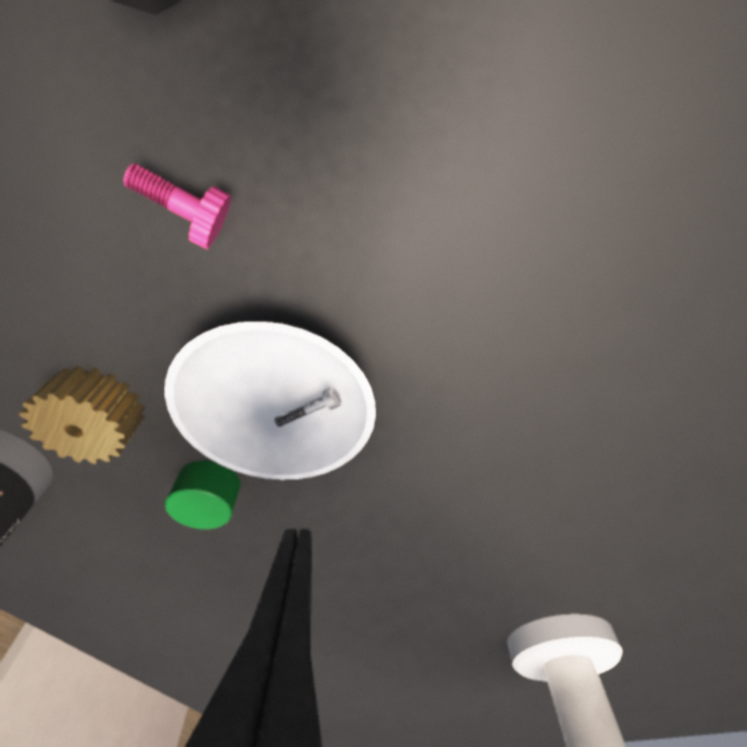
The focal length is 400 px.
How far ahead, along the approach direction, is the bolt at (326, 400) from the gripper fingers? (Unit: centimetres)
~5.7 cm.

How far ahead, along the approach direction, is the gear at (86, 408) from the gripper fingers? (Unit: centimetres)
~5.1 cm.

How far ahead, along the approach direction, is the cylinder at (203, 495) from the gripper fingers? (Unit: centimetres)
~5.2 cm.

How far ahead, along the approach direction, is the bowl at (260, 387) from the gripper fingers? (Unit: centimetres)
~6.8 cm.

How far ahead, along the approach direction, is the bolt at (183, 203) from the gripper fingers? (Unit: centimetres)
~5.7 cm.

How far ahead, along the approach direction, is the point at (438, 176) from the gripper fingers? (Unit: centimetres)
~7.1 cm.

